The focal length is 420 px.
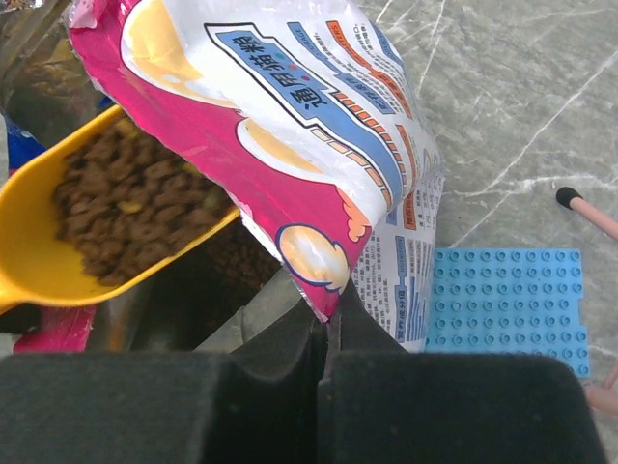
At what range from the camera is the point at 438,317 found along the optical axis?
1.283 ft

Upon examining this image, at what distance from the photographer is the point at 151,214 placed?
17.2 cm

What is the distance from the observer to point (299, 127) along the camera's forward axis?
147mm

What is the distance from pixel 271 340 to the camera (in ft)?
0.288

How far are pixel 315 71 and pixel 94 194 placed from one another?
103mm

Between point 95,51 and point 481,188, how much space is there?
382 millimetres

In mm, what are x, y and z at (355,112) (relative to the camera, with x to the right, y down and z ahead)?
(19, -47, 163)

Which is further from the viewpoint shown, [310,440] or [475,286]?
[475,286]

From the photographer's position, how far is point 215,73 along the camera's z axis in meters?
0.152

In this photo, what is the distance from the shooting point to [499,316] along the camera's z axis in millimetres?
392

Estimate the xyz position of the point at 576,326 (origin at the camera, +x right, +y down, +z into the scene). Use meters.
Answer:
(0.267, 0.094, 0.391)

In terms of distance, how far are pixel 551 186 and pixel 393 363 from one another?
0.477 metres

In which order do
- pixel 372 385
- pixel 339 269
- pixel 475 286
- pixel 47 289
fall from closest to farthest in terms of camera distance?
pixel 372 385
pixel 339 269
pixel 47 289
pixel 475 286

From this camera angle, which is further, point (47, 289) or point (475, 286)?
point (475, 286)

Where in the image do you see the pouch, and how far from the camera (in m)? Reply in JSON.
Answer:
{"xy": [320, 145], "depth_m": 0.144}

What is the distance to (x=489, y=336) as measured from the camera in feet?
1.279

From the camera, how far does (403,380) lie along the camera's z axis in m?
0.032

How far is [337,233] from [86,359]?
9.2 cm
